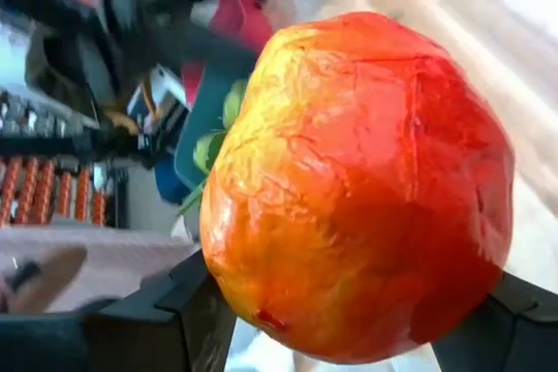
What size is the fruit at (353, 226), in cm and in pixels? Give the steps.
True size ~ 7.1 cm
Edge pixels: (301, 350), (432, 41)
Size in pixels = sqrt((432 - 301)**2 + (350 - 41)**2) = 336 px
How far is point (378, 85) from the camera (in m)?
0.06
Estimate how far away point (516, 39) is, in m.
0.27
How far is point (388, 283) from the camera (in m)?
0.06
